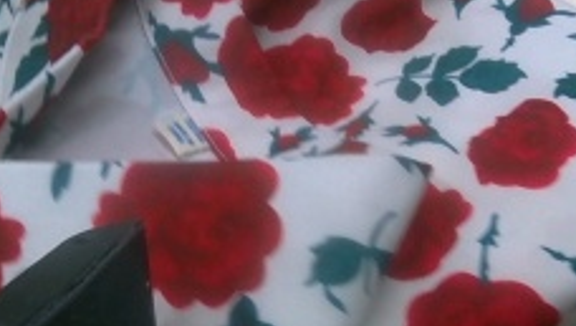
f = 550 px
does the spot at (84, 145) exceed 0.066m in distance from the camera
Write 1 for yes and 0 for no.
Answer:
1
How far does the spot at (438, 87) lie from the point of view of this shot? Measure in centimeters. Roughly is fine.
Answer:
Close to 16cm.
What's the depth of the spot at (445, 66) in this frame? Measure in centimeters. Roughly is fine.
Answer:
Roughly 17cm from the viewpoint.
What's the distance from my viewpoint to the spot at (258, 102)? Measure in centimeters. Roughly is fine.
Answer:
16cm or so.
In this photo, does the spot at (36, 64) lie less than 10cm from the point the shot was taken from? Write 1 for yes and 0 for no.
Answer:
0
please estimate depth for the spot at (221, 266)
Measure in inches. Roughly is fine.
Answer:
About 4in from the camera.
